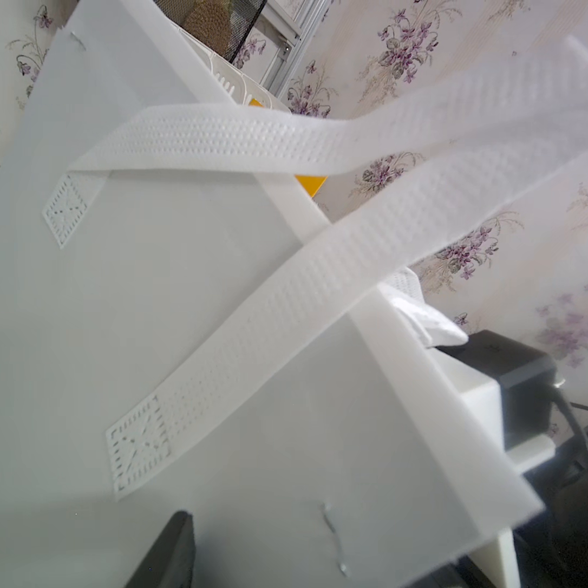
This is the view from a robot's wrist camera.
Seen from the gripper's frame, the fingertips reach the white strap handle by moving 1.9 in right, 3.5 in up and 0.7 in forward.
